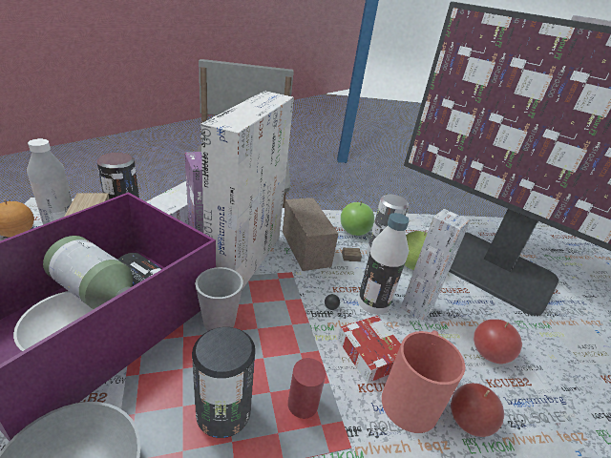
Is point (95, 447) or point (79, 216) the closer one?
point (95, 447)

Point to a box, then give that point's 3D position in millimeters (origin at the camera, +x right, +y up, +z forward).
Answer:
(434, 262), at (199, -52, 594)

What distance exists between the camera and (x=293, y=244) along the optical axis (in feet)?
2.481

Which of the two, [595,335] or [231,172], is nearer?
[231,172]

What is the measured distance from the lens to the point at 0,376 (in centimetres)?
36.6

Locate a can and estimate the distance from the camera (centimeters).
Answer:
(222, 381), 38.7 centimeters

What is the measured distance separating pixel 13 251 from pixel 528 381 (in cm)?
75.7

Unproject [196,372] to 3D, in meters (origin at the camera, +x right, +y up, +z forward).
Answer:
(-0.112, -0.148, 0.397)

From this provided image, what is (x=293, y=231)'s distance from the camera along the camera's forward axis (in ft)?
2.456

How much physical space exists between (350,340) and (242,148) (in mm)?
310

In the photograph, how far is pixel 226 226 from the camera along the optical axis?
22.05 inches

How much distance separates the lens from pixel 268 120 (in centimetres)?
56.2

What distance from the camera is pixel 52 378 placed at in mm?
417

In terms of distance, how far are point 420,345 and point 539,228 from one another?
663 mm

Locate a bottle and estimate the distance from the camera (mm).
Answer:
[385, 266], 596 mm

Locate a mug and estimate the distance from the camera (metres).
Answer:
(416, 392), 0.449 metres

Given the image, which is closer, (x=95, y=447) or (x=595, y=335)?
(x=95, y=447)

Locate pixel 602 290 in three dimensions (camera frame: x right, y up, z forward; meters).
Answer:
(0.607, -0.126, 0.788)

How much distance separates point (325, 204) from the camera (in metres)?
2.487

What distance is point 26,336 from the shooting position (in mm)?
506

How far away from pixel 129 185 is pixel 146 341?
355 mm
